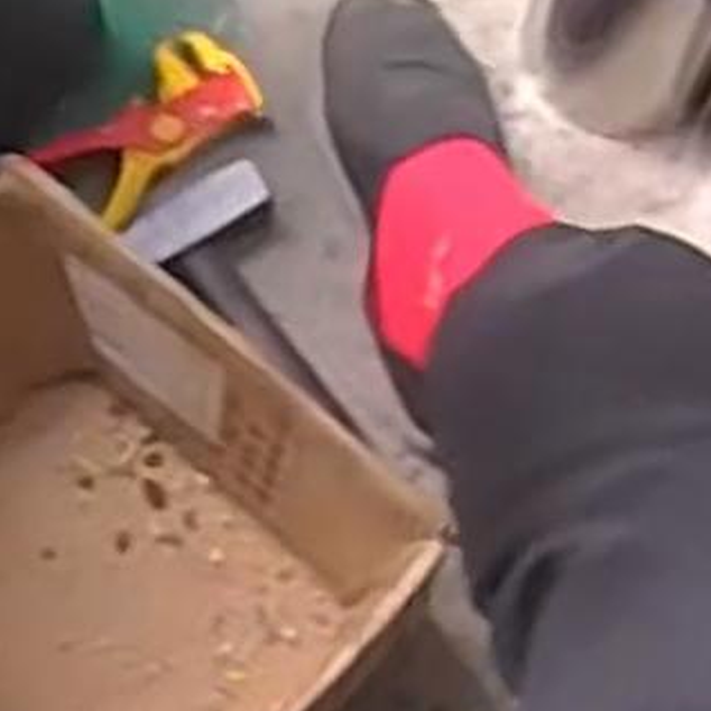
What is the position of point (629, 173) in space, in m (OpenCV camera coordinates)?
(0.158, -0.106, 1.017)

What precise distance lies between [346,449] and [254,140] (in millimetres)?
281

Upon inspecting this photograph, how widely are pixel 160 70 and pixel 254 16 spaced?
2.95 inches

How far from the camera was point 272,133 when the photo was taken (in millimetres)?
1012

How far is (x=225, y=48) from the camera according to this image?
1.013 m

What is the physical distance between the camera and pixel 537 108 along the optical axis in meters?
1.032

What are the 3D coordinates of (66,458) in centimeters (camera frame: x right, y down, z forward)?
(-15.4, 5.5, 90.7)

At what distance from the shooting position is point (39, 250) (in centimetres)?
85.9

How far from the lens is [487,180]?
3.021ft

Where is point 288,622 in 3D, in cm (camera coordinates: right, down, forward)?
(-3.5, 13.8, 89.5)

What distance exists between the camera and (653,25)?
3.257ft

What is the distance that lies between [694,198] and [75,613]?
0.429 metres

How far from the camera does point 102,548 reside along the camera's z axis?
89.4cm

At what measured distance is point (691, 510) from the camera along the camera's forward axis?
0.480m

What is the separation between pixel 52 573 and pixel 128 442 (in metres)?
0.081

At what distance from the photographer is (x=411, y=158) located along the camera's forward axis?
0.914 meters
